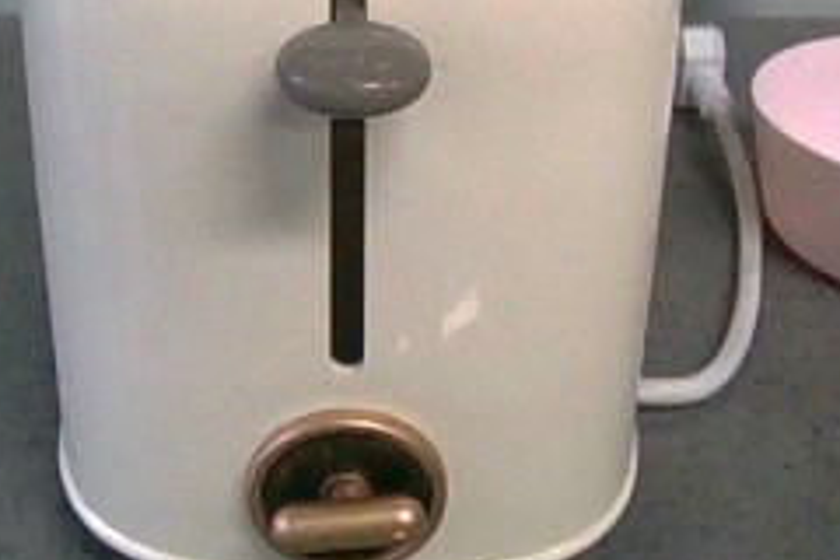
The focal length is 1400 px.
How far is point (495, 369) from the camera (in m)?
0.27
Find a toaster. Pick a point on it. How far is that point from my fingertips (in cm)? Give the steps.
Where the fingertips would meet: pixel (458, 531), depth ~ 10.2 cm
Toaster: pixel (348, 50), depth ~ 21.7 cm
Forward = object depth - fingertip depth = 21.7 - 10.2 = 11.5 cm
Right of the fingertips ~ -0.7 cm
Down from the fingertips ~ -5.0 cm
Total distance = sqrt(forward**2 + right**2 + down**2) = sqrt(11.5**2 + (-0.7)**2 + (-5.0)**2) = 12.6 cm
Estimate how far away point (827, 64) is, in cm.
47.3
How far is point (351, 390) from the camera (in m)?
0.27
